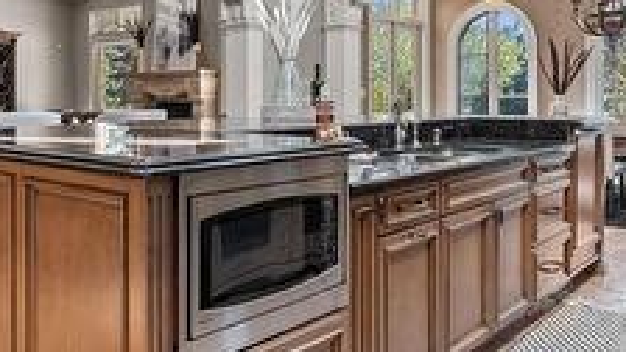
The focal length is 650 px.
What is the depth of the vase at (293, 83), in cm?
273.3
